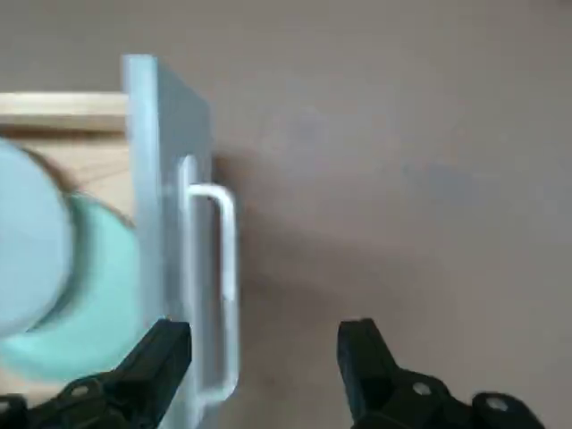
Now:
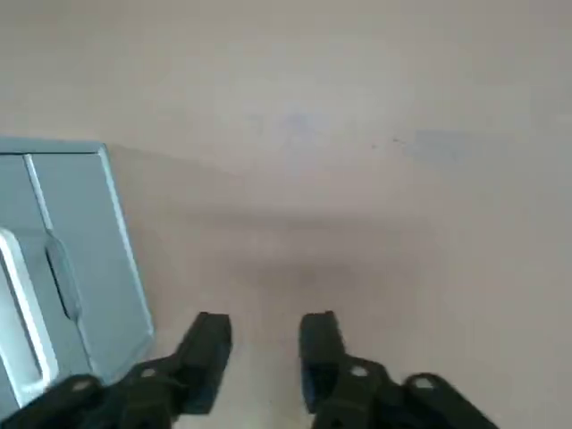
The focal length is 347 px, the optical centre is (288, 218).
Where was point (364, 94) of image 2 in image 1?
[379, 115]
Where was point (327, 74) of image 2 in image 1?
[343, 87]
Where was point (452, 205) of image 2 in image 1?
[454, 253]
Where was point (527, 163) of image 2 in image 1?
[540, 222]
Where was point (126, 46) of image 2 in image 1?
[128, 14]
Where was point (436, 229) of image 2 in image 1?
[432, 276]
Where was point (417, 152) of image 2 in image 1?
[426, 189]
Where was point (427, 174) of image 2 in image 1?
[432, 215]
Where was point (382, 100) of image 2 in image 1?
[398, 126]
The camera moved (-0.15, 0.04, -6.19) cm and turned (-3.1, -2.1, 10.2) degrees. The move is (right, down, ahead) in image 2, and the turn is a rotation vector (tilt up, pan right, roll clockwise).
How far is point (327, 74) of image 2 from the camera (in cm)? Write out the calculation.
In image 1: (343, 87)
Lens distortion: small
Without the rotation = (343, 87) rotated by (3.1, 2.1, -10.2) degrees = (331, 55)
Shift in y = 55 - 74 = -19 px
Pixels from centre = 55 - 218 = -163 px
Depth = (focal length × move down - pixels from centre × move ahead) / shift = (347 × 0.04 - (-163) × (-6.19)) / (-19) = (13.88 - 1008.97) / (-19) = -995.09 / (-19) = 52.4 cm
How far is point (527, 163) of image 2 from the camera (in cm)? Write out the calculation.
In image 1: (540, 222)
Lens distortion: small
Without the rotation = (540, 222) rotated by (3.1, 2.1, -10.2) degrees = (556, 156)
Shift in x = 556 - 527 = 29 px
Pixels from centre = 556 - 288 = 268 px
Depth = (focal length × move right - pixels from centre × move ahead) / shift = (347 × (-0.15) - 268 × (-6.19)) / 29 = (-52.05 - (-1658.92)) / 29 = 1606.87 / 29 = 55.4 cm
